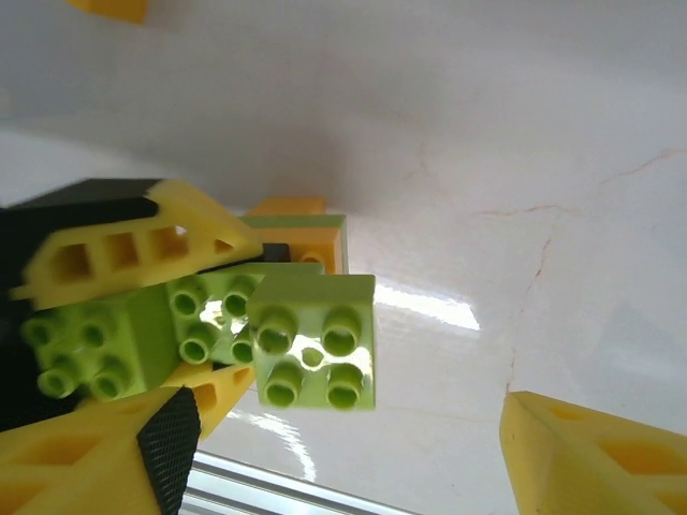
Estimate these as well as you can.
If the square lime brick seen at (206,300) and the small lime lego brick seen at (311,322) traded places, would the square lime brick seen at (206,300) then be on the left or right of the small lime lego brick seen at (311,322) in the photo?
right
Would the small lime lego brick seen at (311,322) have to shift right in the image to move horizontally toward the square lime brick seen at (206,300)?
no
